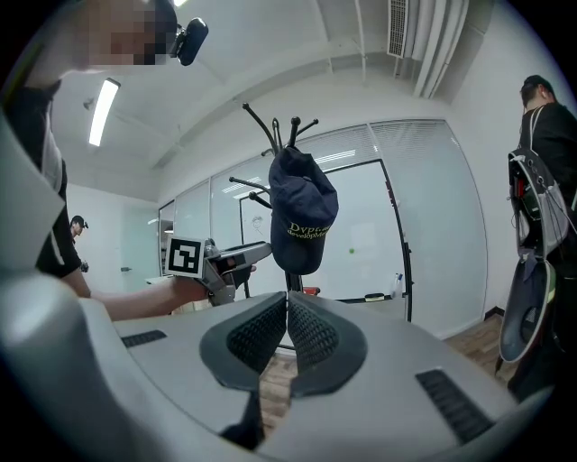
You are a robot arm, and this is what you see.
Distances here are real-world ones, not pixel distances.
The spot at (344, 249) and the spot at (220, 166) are 75.0in apart.
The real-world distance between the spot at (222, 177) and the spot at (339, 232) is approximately 66.5in.
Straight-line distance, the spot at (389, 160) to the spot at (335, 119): 28.5in.
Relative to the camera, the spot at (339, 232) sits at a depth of 32.6in.
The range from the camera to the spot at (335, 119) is 48.0in.
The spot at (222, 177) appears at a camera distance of 67.1in.
